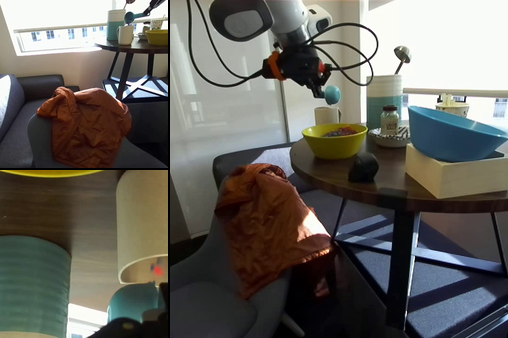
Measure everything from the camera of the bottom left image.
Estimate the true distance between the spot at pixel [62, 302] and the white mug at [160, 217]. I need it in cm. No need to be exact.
That's roughly 23 cm.
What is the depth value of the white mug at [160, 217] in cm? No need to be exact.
Close to 26 cm.
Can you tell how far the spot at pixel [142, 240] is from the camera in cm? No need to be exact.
The depth is 26 cm.
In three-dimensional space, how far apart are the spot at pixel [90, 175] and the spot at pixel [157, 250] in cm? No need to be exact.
approx 12 cm
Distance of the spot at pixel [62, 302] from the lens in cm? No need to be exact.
About 44 cm from the camera.
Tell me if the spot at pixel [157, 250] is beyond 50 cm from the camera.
no
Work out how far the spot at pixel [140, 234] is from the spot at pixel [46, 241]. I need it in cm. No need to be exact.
I'd say 21 cm.
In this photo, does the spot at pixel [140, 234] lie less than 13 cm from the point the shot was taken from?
no
